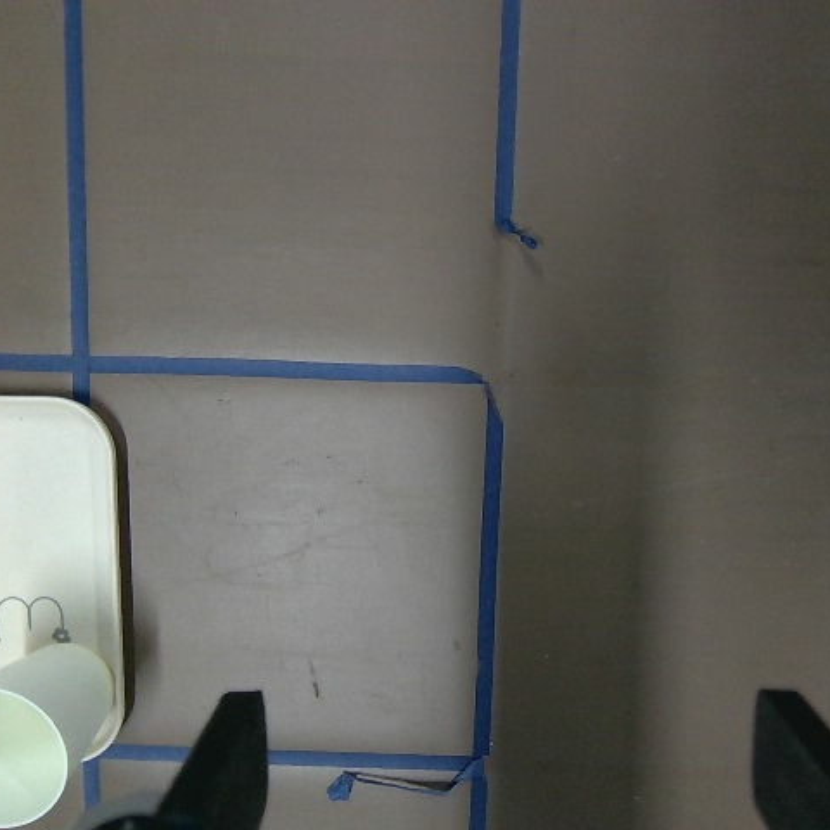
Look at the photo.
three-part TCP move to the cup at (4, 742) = left by 0.272 m, down by 0.160 m, forward by 0.277 m
